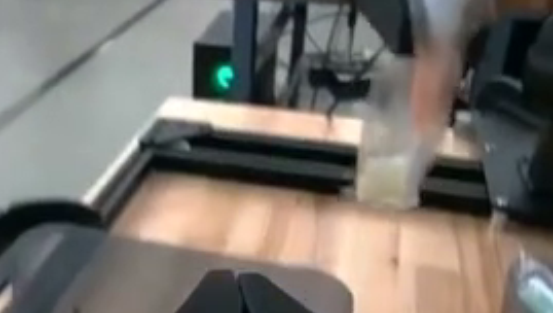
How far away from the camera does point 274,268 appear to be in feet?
1.252

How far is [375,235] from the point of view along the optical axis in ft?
1.853

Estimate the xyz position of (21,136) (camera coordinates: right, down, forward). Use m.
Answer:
(-1.088, -0.086, 2.730)

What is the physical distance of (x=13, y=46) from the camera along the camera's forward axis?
12.475 ft

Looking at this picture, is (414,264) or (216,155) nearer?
(414,264)

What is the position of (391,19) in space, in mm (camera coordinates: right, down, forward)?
(26, -31, 161)

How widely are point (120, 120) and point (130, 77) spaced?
564 millimetres

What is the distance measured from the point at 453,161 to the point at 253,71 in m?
1.142

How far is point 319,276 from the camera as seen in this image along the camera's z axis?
370mm

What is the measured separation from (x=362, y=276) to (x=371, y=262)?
21mm

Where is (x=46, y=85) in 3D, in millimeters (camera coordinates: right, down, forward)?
(-1174, -363, 3287)

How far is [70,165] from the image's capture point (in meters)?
2.524

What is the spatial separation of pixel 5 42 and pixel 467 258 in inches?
151.68

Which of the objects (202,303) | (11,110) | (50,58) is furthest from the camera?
(50,58)

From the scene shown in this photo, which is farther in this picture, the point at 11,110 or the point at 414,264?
the point at 11,110

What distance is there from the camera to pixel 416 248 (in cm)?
55.3

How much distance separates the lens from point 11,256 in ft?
1.227

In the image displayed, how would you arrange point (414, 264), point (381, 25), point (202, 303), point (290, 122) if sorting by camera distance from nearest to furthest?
point (202, 303) → point (381, 25) → point (414, 264) → point (290, 122)

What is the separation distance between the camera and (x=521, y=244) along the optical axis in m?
0.569

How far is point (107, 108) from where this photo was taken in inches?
119.96

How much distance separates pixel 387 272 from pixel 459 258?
0.064 metres

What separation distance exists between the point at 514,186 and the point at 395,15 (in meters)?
0.486

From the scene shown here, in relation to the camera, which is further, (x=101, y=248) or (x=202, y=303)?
(x=101, y=248)
